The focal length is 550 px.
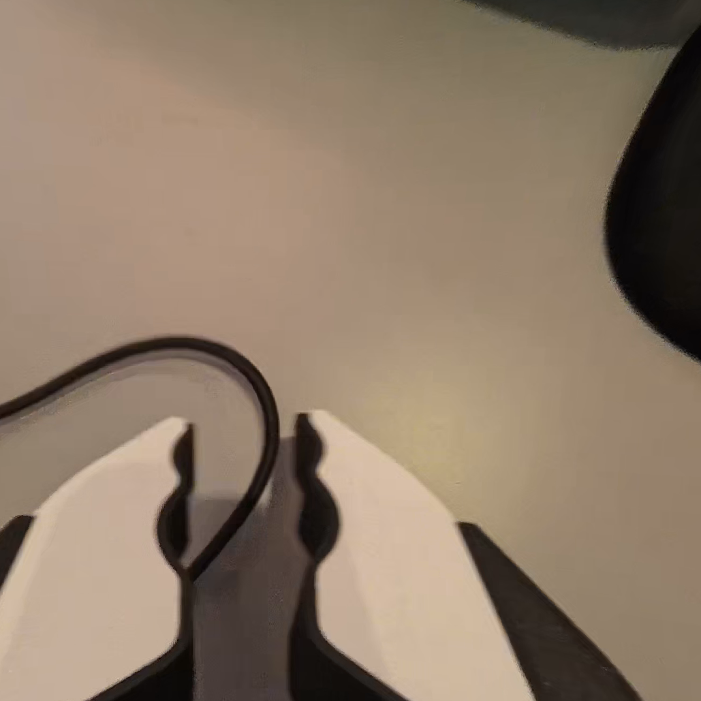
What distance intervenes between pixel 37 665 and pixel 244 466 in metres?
0.11

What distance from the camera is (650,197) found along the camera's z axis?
18.5cm

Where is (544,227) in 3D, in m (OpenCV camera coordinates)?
(0.057, -0.034, 0.197)

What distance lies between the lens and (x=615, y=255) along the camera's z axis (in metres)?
0.19

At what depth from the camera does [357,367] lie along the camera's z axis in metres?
0.18

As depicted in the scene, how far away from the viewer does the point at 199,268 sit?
185mm

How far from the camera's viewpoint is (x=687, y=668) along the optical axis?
16.3cm

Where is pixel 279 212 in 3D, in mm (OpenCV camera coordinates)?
(-26, -43, 192)

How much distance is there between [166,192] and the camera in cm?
19.1

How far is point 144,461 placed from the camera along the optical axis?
100mm

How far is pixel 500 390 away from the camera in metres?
0.18

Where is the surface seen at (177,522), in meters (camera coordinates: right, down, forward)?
(-0.032, 0.032, 0.091)

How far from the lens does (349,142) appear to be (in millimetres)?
201
